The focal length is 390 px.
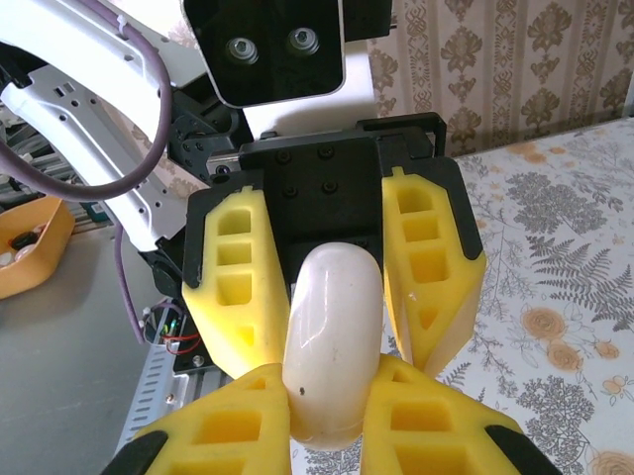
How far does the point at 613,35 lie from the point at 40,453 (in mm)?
1019

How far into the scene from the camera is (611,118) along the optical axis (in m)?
0.731

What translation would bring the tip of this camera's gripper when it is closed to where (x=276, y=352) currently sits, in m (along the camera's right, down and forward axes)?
(-0.012, -0.006, 0.007)

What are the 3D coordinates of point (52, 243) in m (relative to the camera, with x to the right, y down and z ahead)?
(-0.503, 0.013, 0.718)

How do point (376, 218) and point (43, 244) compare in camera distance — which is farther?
point (43, 244)

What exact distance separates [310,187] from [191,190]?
686mm

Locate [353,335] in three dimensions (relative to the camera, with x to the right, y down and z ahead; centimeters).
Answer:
(0.6, 1.9, 7.5)

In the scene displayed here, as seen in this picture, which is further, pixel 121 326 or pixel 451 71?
pixel 451 71

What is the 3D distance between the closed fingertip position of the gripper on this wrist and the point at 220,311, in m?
0.035

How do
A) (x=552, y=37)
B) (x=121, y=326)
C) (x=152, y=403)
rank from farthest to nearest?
(x=552, y=37) → (x=121, y=326) → (x=152, y=403)

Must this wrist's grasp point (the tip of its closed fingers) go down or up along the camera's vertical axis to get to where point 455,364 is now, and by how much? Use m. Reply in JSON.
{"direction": "down", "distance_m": 0.096}

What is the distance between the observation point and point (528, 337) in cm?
39.7

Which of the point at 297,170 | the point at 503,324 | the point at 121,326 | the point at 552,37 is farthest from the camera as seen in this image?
the point at 552,37

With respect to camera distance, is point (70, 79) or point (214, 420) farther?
point (70, 79)

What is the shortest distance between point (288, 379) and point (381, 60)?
668mm

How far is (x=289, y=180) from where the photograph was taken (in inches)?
5.89

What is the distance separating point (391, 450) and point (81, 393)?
1.836 feet

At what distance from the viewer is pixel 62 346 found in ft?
1.839

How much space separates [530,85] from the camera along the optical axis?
68.7 centimetres

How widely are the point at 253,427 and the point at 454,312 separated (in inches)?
2.24

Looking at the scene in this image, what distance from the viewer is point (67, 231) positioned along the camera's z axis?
0.784 meters

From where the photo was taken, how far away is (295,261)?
15.5 cm

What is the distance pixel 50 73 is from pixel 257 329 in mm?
365

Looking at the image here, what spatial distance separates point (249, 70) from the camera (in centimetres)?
12.0

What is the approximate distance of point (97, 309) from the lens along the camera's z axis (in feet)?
1.997

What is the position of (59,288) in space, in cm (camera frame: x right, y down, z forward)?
(-46.0, 9.1, 67.8)

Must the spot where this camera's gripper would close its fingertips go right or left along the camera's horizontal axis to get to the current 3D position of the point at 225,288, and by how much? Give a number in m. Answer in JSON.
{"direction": "left", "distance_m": 0.029}
